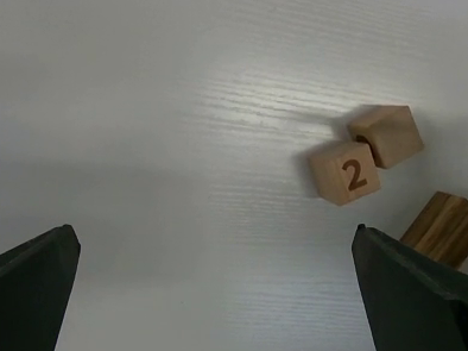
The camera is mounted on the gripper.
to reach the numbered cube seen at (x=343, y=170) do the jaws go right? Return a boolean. true
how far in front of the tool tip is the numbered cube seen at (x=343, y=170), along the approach about 4.0in
